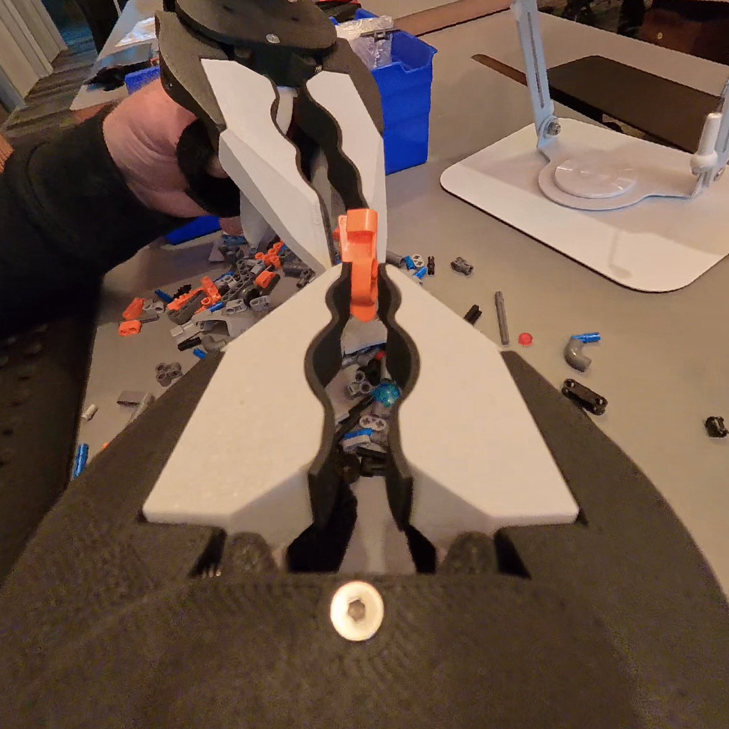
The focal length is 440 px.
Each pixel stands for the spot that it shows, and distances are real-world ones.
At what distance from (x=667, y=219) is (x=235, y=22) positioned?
31.2 centimetres

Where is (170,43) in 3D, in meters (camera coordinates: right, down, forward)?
(-0.077, -0.128, 0.157)

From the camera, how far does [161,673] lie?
0.162 ft

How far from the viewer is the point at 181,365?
31.1 centimetres

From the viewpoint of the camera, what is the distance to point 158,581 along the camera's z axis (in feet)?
0.20

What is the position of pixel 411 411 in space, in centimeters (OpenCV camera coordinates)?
(0.8, 0.7, 8.2)

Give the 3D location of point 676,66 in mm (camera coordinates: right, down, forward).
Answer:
(352, -339, 455)

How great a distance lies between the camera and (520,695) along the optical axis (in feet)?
0.16

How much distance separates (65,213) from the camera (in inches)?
10.63

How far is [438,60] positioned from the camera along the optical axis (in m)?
0.58

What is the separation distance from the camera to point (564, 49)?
536mm

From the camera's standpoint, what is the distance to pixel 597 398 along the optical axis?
23.5 centimetres

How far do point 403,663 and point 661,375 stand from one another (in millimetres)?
253

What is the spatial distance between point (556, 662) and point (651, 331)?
265 mm

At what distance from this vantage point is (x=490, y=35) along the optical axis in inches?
24.23

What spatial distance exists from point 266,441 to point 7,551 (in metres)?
0.23
